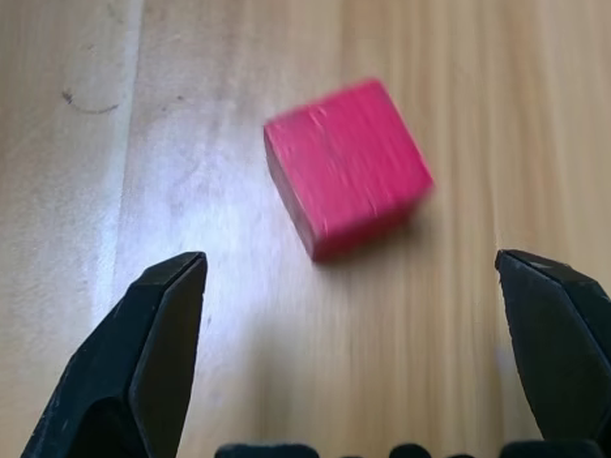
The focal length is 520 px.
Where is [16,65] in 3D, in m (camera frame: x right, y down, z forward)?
(-0.110, -0.062, 0.195)

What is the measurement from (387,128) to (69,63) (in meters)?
0.125

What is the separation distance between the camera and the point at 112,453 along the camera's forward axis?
78 millimetres

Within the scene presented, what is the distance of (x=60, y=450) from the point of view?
2.64 inches

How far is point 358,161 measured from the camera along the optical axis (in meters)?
0.154

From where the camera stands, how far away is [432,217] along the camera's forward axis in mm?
184

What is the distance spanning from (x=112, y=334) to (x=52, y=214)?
11.0 centimetres

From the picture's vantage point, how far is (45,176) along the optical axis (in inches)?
7.21

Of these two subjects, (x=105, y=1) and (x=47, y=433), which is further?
(x=105, y=1)

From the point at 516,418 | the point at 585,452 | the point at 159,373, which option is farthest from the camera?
the point at 516,418

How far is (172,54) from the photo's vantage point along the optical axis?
0.199 m

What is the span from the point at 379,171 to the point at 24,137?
0.427ft

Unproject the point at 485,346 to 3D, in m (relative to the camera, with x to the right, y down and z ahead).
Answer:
(0.060, 0.040, 0.172)

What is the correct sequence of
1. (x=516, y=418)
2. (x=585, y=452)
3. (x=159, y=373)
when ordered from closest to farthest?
(x=585, y=452) < (x=159, y=373) < (x=516, y=418)

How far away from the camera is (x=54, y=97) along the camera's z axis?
19.2cm

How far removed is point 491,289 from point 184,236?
10.8 cm

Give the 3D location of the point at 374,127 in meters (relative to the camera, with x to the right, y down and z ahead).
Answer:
(0.021, -0.031, 0.158)

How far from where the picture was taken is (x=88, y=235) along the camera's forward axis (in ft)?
0.583

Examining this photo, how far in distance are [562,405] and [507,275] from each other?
3.5 centimetres

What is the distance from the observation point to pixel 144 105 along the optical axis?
0.193 metres

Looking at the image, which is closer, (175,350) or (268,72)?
(175,350)

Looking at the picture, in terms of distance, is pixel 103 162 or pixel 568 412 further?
pixel 103 162

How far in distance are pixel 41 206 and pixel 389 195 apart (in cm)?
12.1
